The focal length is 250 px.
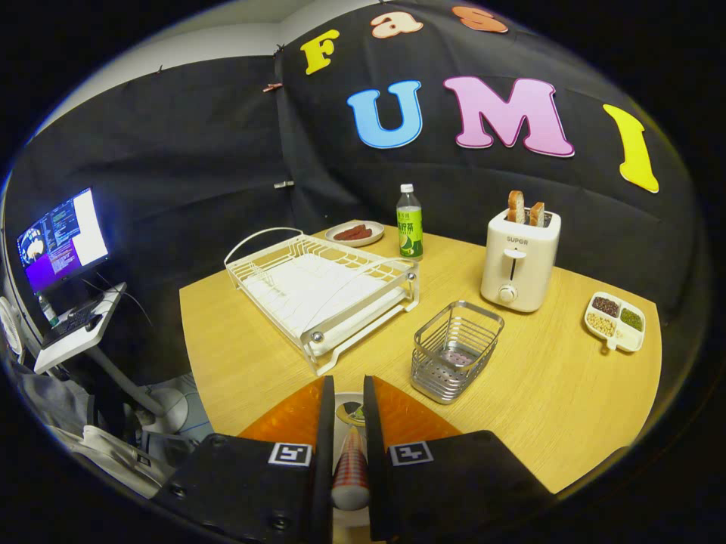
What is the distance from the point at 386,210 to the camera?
914 millimetres

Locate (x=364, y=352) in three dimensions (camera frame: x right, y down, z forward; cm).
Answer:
(0.4, 14.1, 36.0)

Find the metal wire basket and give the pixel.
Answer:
(456, 350)

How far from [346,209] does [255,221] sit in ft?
1.437

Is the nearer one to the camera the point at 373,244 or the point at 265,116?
the point at 373,244

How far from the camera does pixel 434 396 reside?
0.823ft

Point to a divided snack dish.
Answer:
[615,320]

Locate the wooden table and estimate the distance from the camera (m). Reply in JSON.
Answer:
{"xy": [541, 393], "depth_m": 0.217}

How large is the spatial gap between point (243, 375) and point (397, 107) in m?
0.916

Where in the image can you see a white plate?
[345, 400]

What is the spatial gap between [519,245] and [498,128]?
444mm

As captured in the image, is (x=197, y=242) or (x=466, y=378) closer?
(x=466, y=378)

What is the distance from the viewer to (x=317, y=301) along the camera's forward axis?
48.1 cm

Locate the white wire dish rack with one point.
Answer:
(322, 291)

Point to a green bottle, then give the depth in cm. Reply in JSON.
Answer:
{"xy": [410, 223], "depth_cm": 54.9}

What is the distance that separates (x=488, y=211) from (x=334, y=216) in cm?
70.7

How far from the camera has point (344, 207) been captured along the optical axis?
1.061 metres

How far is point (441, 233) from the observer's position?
2.620 ft

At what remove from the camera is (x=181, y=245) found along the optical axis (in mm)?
889

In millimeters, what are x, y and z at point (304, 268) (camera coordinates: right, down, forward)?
(-151, -11, 628)

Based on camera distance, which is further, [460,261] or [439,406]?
[460,261]

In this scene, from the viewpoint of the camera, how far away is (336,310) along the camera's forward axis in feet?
1.463

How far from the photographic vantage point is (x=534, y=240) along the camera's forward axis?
30.3 cm
